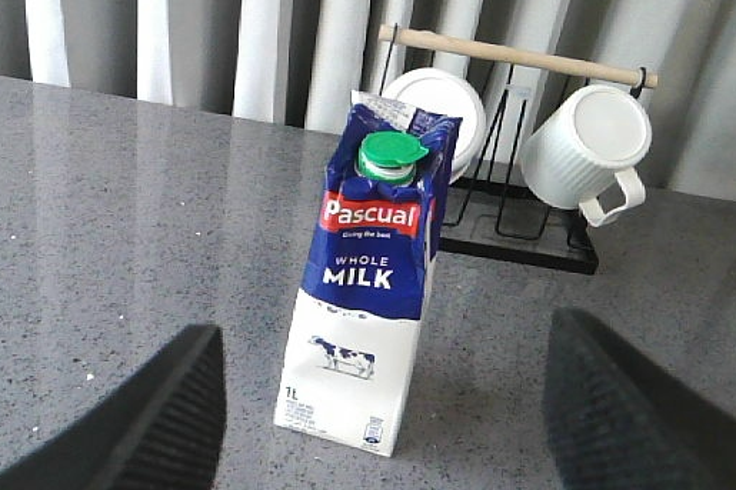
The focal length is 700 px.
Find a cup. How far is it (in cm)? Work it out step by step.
Pixel: (588, 146)
Opposite edges: (550, 205), (643, 112)
Apparent size = √((643 - 550)² + (205 - 112)²) = 132 px
Physical size ≈ 11.6 cm
Distance from the camera = focal length × physical size / apparent size = 700 × 11.6 / 132 = 61.5 cm
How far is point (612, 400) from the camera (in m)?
0.091
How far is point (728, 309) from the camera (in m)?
0.648
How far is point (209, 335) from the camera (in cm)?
10.5
